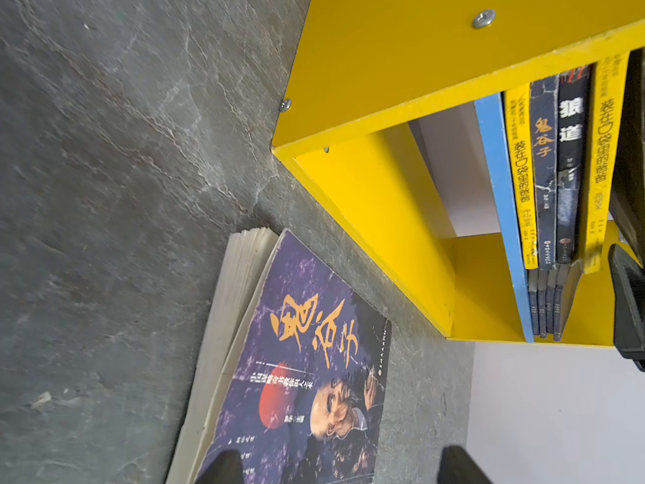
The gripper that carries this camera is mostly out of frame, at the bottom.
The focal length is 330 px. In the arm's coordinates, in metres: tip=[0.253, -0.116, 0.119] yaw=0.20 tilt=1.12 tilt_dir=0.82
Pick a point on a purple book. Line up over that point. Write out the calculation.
Purple book: at (307, 372)
Spot straight below the gripper: (127, 414)
Gap right in the image ≈ 0.108 m
Gap up in the image ≈ 0.003 m
Image right, in the arm's axes = (cos(yaw), sin(yaw)) = (cos(0.20), sin(0.20)) = (0.980, 0.199)
Image up, in the arm's axes = (-sin(yaw), cos(yaw)) = (-0.199, 0.980)
Move = gap right × image right + gap up × image up = 0.108 × (0.980, 0.199) + 0.003 × (-0.199, 0.980) = (0.105, 0.024) m
Goal = tip + move = (0.253, -0.116) + (0.105, 0.024) = (0.358, -0.092) m
Distance to move = √(0.105² + 0.024²) = 0.108 m
Lined up before the move (within 0.02 m)? 0.108 ≥ 0.02, so no
